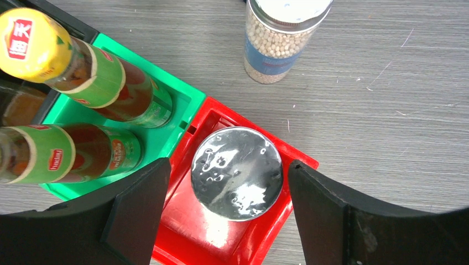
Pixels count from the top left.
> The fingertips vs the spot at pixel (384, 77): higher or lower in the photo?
lower
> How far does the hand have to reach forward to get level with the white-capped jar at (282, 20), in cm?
7 cm
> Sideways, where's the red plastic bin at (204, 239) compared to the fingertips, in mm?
left 30 mm
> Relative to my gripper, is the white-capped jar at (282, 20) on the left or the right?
right
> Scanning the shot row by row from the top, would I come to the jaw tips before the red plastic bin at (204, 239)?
yes
